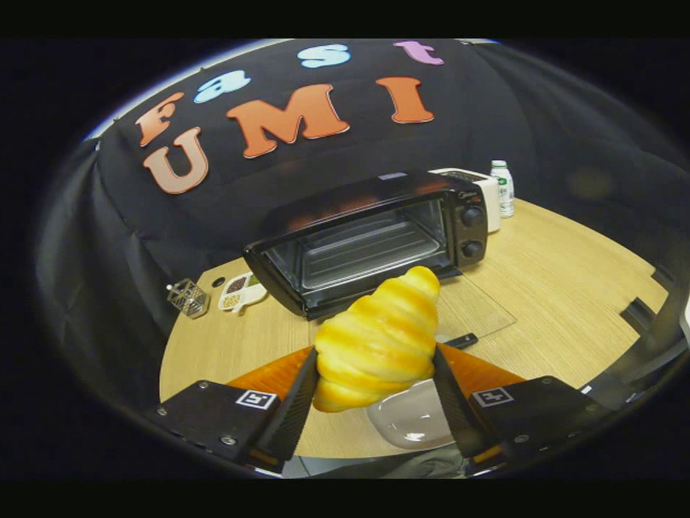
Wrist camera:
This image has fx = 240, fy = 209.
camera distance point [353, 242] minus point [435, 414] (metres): 0.305
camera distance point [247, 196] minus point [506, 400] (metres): 0.785
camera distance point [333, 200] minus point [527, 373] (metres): 0.217
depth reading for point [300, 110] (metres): 0.662
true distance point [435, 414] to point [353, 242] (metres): 0.400
